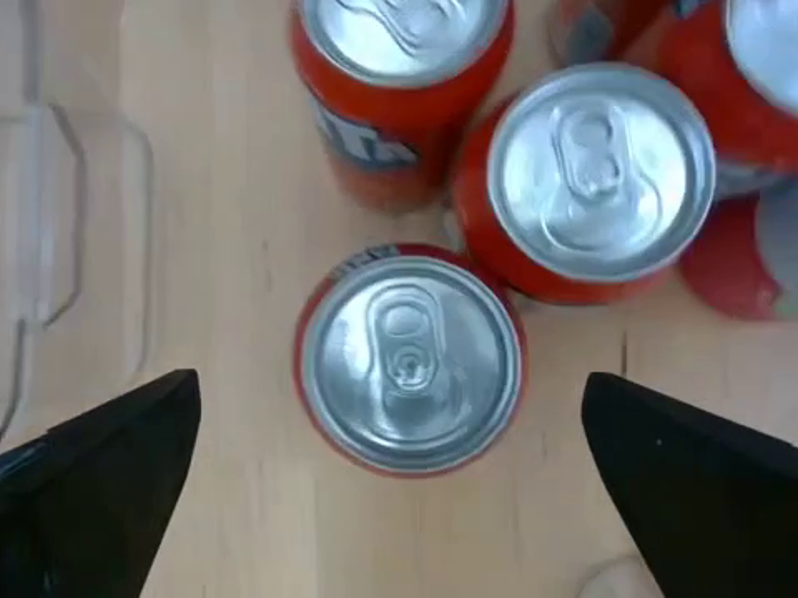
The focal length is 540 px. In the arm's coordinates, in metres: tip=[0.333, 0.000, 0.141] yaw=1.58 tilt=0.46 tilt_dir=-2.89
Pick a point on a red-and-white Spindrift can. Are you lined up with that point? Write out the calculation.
Red-and-white Spindrift can: at (408, 331)
Spot straight below the gripper: (378, 392)
Error right in the image ≈ 0.007 m
Error up in the image ≈ 0.016 m
Image right, in the arm's axes = (cos(yaw), sin(yaw)) = (cos(1.58), sin(1.58)) = (-0.009, 1.000)
Image up, in the arm's axes = (-sin(yaw), cos(yaw)) = (-1.000, -0.009)
Move = error right * image right + error up * image up = 0.007 * (-0.009, 1.000) + 0.016 * (-1.000, -0.009) = (-0.016, 0.007) m
Goal = tip + move = (0.333, 0.000) + (-0.016, 0.007) = (0.317, 0.007) m
Length of the move = sqrt((-0.016)^2 + 0.007^2) = 0.017 m
Lined up (within 0.02 m)? 0.017 < 0.02, so yes
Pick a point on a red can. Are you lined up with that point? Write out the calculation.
Red can: at (399, 60)
Spot straight below the gripper: (378, 392)
Error right in the image ≈ 0.007 m
Error up in the image ≈ 0.087 m
Image right, in the arm's axes = (cos(yaw), sin(yaw)) = (cos(1.58), sin(1.58)) = (-0.009, 1.000)
Image up, in the arm's axes = (-sin(yaw), cos(yaw)) = (-1.000, -0.009)
Move = error right * image right + error up * image up = 0.007 * (-0.009, 1.000) + 0.087 * (-1.000, -0.009) = (-0.087, 0.006) m
Goal = tip + move = (0.333, 0.000) + (-0.087, 0.006) = (0.246, 0.006) m
Length of the move = sqrt((-0.087)^2 + 0.006^2) = 0.087 m
Lined up (within 0.02 m)? 0.087 >= 0.02, so no
